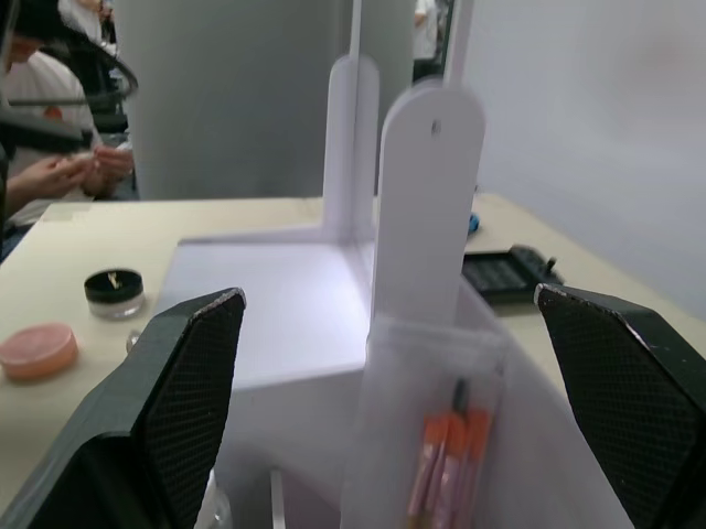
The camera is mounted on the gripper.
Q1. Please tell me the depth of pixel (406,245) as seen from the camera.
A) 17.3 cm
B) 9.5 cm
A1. A)

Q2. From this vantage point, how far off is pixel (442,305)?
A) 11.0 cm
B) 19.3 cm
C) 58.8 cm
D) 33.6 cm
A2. B)

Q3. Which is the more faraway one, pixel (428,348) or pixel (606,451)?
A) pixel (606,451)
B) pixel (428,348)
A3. B)

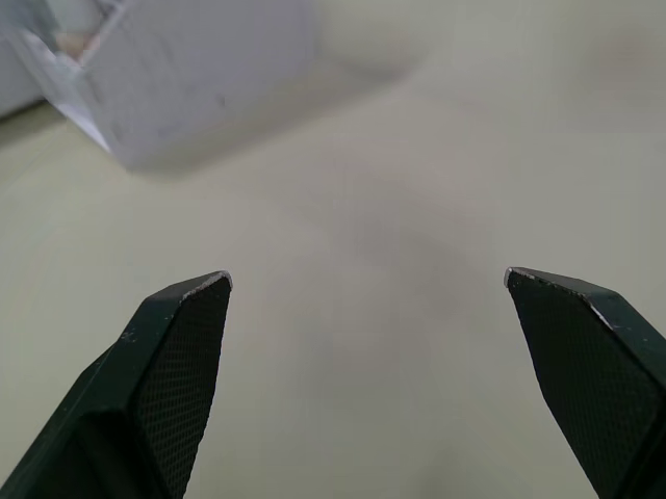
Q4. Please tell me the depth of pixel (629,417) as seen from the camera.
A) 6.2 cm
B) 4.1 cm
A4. A)

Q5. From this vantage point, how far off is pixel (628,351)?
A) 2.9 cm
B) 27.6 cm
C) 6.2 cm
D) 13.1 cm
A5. C)

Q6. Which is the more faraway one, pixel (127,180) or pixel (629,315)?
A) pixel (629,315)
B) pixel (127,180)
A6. B)

